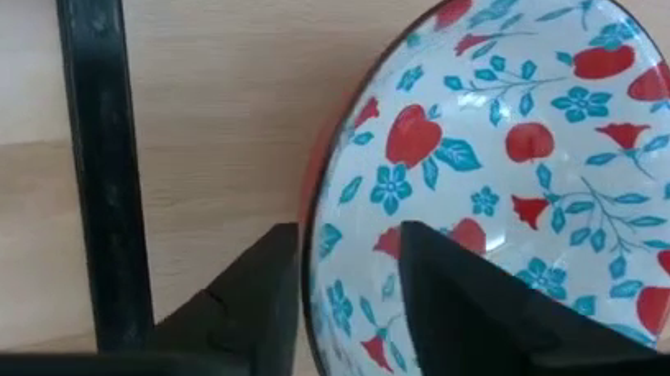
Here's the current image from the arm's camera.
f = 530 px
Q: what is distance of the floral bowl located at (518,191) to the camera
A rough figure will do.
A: 159mm.
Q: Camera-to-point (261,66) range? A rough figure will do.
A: 139mm.
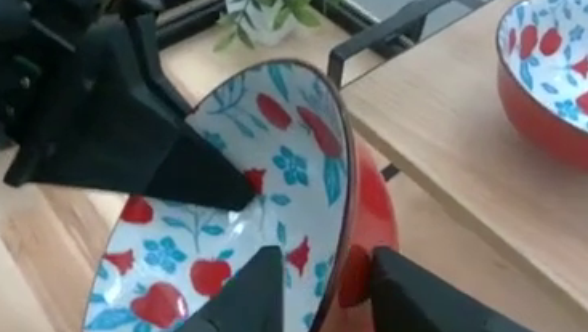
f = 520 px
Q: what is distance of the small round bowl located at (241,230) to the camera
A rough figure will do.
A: 190mm.
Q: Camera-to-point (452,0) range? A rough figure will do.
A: 341mm.
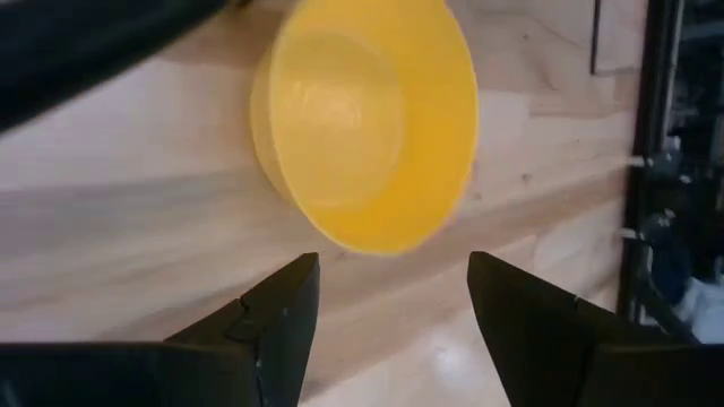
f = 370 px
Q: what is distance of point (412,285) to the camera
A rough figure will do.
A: 250mm.
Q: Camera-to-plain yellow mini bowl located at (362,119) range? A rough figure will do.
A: 196mm.
